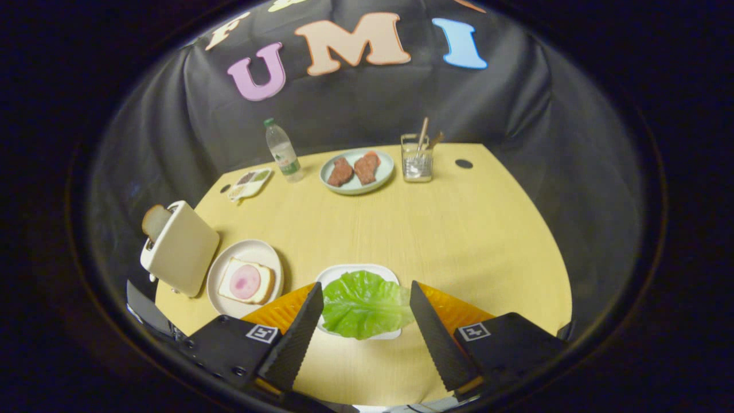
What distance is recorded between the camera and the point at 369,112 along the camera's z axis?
603 millimetres

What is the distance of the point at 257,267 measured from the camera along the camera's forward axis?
30.2 centimetres

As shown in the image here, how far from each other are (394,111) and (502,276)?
668mm

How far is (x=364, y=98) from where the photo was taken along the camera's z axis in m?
0.558

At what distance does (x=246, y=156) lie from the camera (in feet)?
2.431

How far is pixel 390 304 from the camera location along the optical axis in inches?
9.70

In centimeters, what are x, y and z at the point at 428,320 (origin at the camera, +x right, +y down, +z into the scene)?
(3.5, 7.5, 9.4)

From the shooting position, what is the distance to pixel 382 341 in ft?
0.709

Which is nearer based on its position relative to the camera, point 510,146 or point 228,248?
point 228,248

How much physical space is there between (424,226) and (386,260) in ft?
0.372

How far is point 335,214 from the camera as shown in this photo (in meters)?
0.421

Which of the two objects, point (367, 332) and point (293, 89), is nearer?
point (367, 332)

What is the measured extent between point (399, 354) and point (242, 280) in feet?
1.013

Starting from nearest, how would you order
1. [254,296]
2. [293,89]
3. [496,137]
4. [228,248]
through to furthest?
[254,296] → [228,248] → [293,89] → [496,137]

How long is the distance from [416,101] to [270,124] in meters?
0.496

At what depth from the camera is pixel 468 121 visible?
1.846 ft

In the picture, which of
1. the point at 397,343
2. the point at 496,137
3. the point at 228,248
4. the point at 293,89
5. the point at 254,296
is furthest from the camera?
the point at 496,137

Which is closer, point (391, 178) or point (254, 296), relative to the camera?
point (254, 296)

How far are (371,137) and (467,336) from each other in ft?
2.462

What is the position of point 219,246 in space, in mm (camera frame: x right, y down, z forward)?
(-408, 102, 378)

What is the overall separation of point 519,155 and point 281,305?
0.977 meters

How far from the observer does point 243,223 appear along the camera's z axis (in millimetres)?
434

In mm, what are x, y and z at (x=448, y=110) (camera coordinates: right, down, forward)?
(287, -438, 556)
